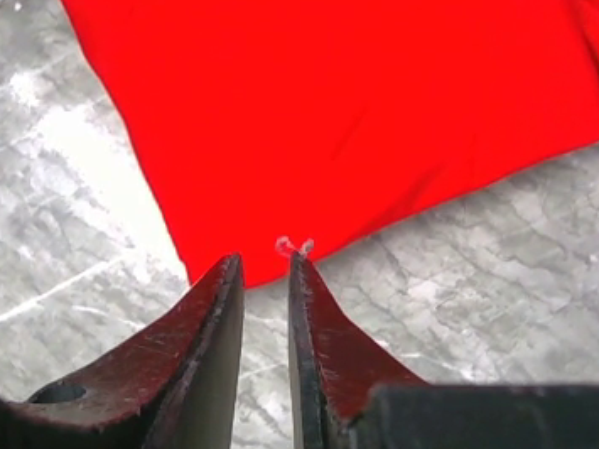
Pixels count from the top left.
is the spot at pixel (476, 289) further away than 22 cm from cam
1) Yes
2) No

1

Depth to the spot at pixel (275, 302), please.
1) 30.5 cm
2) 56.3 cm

1

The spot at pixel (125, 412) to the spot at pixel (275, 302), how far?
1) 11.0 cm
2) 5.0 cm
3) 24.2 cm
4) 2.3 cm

3

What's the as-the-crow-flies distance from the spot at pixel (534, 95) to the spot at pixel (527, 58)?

1.6 cm

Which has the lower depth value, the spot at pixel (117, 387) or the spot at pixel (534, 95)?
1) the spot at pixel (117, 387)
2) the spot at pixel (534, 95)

1

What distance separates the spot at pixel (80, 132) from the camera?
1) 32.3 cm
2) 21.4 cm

1

